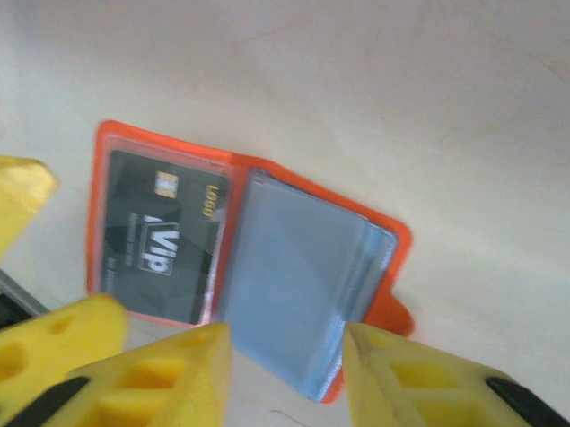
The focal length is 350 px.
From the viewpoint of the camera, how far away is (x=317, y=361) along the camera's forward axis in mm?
166

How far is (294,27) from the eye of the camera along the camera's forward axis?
0.14 metres

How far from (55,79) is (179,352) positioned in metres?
0.25

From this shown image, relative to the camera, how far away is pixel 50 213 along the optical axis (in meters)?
0.28

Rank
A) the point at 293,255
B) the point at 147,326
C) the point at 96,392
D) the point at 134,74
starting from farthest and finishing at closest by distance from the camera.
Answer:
the point at 147,326 → the point at 134,74 → the point at 293,255 → the point at 96,392

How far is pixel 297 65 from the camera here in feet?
0.47

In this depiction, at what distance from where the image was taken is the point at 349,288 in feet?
0.48

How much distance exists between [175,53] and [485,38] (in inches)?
5.48

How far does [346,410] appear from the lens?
0.17 meters

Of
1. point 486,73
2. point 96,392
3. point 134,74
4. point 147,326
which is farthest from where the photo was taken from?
point 147,326

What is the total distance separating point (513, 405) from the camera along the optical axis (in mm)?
57

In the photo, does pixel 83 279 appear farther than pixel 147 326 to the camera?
Yes

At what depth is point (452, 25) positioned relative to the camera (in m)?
0.11

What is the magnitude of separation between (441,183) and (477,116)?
25 millimetres

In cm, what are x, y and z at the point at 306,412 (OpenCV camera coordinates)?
(1.1, 10.5, 18.4)

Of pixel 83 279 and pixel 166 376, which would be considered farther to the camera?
pixel 83 279

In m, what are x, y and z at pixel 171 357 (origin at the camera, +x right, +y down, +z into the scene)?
(-0.023, 0.030, 0.072)

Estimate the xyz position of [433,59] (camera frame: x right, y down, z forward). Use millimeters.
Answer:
(50, -52, 119)

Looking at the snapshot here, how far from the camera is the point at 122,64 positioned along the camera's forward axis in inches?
7.90

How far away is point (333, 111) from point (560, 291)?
10.0 centimetres

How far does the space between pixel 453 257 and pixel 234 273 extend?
10.2 cm

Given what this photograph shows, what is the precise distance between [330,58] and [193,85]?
2.95 inches
